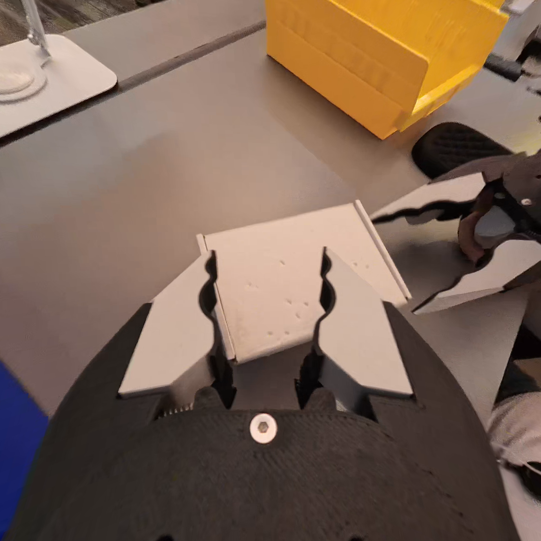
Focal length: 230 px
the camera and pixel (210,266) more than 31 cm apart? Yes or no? No
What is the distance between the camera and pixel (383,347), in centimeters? 7.2
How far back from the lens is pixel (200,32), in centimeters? 40.6
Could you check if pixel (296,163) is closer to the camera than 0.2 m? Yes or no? No
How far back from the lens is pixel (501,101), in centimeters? 41.8
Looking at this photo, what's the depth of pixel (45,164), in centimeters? 26.5
